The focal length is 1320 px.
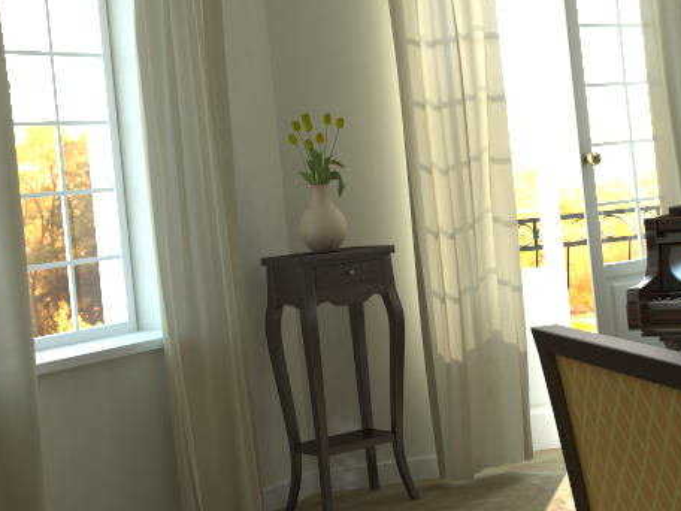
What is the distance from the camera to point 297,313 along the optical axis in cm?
617

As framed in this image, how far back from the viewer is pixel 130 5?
5586 mm

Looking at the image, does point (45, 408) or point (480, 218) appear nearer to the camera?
point (45, 408)

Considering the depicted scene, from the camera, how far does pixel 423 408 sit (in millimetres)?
6288

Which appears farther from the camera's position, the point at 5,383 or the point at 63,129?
the point at 63,129

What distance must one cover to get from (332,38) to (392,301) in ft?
4.20

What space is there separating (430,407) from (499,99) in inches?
57.1

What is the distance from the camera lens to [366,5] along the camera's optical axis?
6185 millimetres

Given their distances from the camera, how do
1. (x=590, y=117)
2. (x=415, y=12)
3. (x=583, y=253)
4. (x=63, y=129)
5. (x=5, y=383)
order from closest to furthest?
(x=5, y=383), (x=63, y=129), (x=415, y=12), (x=590, y=117), (x=583, y=253)

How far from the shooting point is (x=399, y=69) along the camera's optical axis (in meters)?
6.05

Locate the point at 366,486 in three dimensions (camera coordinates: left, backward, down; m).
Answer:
(-0.12, -6.23, 1.07)

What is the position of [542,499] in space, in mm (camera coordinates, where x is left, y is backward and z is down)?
(-848, -5702, 1023)

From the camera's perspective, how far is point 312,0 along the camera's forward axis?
20.1ft

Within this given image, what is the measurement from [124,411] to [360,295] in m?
1.17

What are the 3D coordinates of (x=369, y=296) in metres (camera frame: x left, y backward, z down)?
(-0.12, -5.79, 0.18)

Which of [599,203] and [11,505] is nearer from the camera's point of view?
[11,505]

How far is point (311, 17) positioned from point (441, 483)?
7.33ft

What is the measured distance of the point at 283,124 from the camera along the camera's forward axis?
6.13m

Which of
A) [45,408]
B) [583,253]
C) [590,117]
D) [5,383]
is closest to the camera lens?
[5,383]

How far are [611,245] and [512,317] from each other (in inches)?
27.6

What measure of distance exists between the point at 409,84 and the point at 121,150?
1.37 m

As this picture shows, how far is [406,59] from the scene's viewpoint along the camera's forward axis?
6093mm

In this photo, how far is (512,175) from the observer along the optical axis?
20.2 ft
